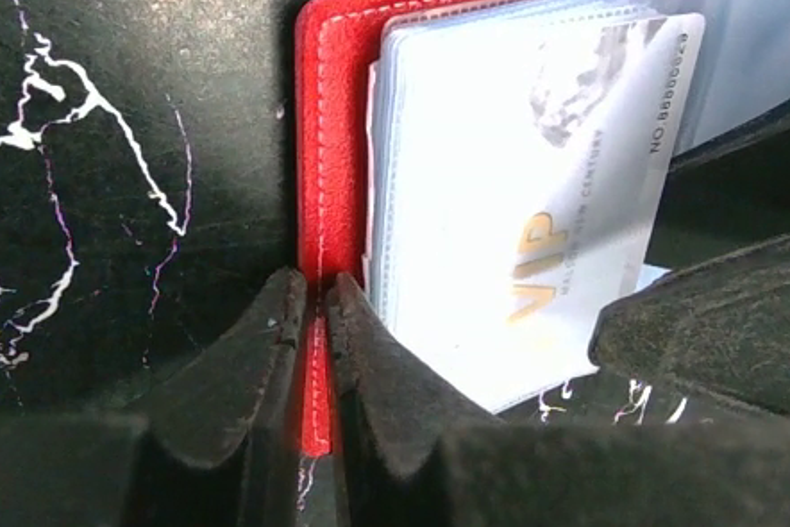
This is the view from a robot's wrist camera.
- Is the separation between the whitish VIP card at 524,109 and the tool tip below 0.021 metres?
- no
